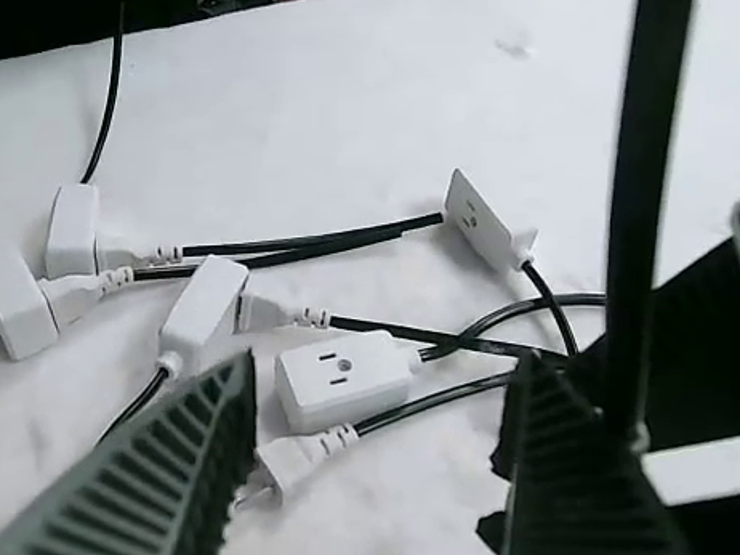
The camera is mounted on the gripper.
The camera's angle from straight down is 42 deg.
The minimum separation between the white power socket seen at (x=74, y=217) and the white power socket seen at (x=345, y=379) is 93 millimeters.
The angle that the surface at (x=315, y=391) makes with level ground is 3 deg.
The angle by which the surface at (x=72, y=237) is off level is 5 deg.
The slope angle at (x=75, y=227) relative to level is 6 deg.
